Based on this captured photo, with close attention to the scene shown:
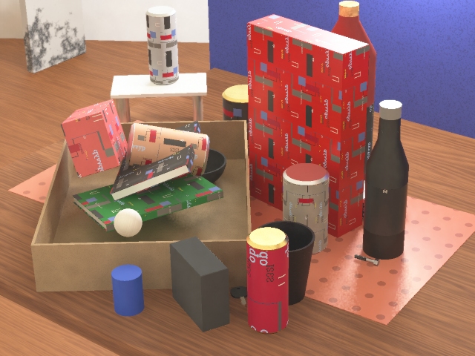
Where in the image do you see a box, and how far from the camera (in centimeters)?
(307, 113), 151.0 centimeters

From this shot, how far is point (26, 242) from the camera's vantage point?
1560mm

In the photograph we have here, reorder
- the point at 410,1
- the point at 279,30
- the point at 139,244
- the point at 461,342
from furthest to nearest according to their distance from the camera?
the point at 410,1
the point at 279,30
the point at 139,244
the point at 461,342

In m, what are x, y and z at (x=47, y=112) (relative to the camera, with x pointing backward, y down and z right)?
(-3.947, -0.250, -0.723)

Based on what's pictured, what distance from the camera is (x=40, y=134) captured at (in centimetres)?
376.8

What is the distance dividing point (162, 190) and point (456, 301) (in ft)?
1.530

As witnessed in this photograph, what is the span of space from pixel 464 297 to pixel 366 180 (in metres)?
0.211

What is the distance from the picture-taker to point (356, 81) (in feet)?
4.786

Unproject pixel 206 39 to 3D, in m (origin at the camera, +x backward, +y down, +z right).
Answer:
(-4.595, -0.614, -0.137)

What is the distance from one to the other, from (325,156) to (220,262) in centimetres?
27.1

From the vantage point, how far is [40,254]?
55.56 inches

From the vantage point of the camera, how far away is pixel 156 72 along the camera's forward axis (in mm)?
1854

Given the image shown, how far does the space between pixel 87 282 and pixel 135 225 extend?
103 mm

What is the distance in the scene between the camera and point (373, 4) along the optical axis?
1880 millimetres

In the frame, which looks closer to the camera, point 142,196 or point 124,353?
point 124,353

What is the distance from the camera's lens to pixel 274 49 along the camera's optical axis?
4.980ft

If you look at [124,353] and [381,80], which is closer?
[124,353]

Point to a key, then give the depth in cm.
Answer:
[240,294], 142.1 cm

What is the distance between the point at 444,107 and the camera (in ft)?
6.130
